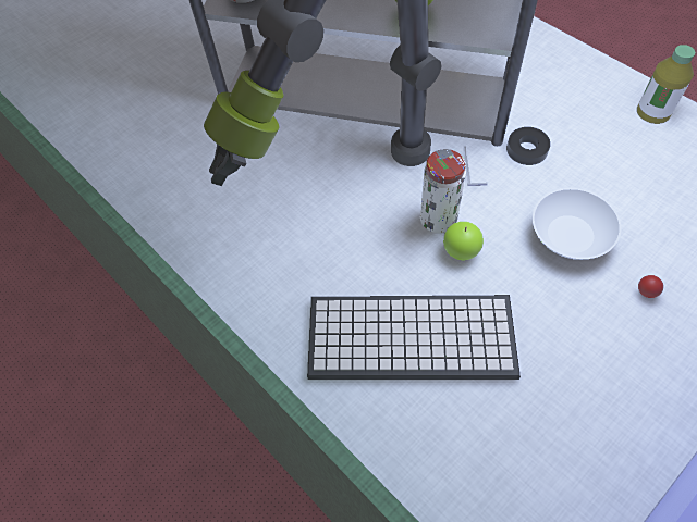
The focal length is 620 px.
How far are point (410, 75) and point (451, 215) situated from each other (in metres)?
0.223

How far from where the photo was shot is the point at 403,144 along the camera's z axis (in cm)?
107.2

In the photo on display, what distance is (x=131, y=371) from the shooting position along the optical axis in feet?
5.516

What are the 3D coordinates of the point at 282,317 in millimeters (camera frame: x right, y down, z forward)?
(-102, 87, 960)

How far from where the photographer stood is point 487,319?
92.4cm

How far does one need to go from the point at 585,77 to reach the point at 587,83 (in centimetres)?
1.4

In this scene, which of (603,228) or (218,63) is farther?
(218,63)

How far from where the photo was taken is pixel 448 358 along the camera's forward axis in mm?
899

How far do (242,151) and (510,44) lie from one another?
1.536ft

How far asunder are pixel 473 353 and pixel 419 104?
1.297ft

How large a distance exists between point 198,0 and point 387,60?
1.301ft

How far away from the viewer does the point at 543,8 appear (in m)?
2.339

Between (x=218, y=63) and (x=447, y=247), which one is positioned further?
(x=218, y=63)

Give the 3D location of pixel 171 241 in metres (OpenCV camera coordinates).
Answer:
(-0.297, -0.032, 1.041)

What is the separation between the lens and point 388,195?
1068 mm

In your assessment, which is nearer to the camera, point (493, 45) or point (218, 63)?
point (493, 45)

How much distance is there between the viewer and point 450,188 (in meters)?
0.915

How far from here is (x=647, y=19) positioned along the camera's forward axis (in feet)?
7.481

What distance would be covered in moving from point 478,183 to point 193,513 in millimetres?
1038

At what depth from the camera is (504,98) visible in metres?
1.013

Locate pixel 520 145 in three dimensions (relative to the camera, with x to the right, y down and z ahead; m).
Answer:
(0.296, -0.200, 1.085)
